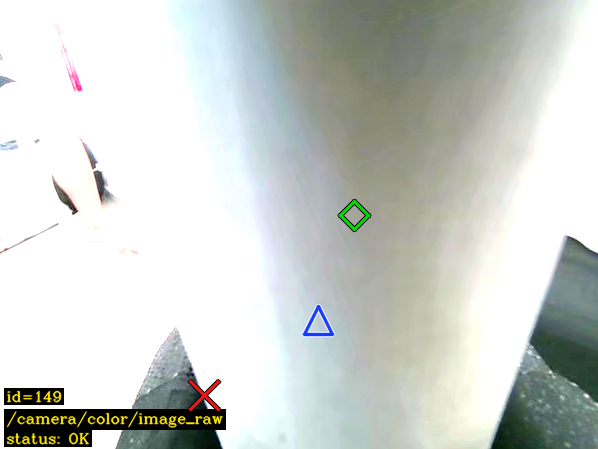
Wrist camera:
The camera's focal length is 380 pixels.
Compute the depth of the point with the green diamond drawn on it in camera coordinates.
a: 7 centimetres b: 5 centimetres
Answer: b
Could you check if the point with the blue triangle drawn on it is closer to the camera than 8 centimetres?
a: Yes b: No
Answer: a
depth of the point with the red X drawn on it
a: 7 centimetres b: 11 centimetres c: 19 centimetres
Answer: a
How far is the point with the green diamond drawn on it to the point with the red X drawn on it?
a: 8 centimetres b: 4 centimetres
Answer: b
